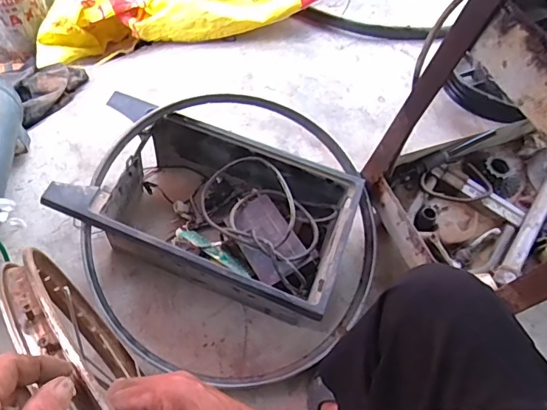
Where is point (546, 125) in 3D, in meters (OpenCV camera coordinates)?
(0.292, -0.087, 0.566)

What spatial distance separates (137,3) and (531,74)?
0.98 m

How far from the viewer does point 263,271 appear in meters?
0.83

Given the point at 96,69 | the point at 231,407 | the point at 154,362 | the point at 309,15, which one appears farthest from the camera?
the point at 309,15

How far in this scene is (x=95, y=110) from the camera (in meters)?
1.08

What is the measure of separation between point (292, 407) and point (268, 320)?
150 millimetres

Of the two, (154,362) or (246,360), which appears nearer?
(154,362)

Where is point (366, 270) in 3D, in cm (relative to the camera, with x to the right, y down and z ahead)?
(16.4, 12.1, 90.4)

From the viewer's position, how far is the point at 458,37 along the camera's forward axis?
62.8 centimetres

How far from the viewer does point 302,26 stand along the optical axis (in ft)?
4.31

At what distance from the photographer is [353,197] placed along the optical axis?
86.2 centimetres

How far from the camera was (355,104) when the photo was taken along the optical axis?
119.3cm

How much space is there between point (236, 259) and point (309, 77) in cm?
56.3

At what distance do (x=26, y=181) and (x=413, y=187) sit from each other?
0.79 meters

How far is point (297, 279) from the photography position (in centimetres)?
81.0

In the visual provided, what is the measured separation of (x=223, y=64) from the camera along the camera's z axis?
1.19 meters

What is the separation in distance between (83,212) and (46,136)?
0.38m

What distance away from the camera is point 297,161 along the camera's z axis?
2.913ft

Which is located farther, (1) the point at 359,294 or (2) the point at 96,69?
(2) the point at 96,69

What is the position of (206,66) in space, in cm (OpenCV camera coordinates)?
(-17.2, -34.8, 117.4)

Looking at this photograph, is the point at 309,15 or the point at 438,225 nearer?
the point at 438,225

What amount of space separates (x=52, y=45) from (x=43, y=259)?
0.86m

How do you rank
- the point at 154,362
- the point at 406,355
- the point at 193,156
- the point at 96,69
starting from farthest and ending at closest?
the point at 96,69, the point at 193,156, the point at 154,362, the point at 406,355
